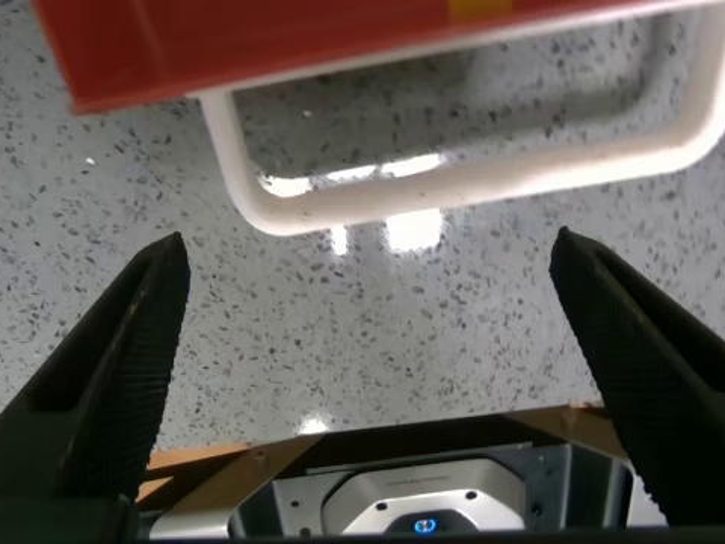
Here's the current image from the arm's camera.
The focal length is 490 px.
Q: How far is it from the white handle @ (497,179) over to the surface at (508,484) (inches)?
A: 10.3 inches
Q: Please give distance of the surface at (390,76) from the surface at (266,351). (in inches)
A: 4.9 inches
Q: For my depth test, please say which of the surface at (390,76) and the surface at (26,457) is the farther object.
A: The surface at (390,76)
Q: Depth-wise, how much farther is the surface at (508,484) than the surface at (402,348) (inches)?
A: 4.6 inches
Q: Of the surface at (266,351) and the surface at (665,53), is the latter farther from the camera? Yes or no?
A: No
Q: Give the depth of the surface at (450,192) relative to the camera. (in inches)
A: 5.9 inches
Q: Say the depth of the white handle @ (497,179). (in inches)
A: 5.9 inches
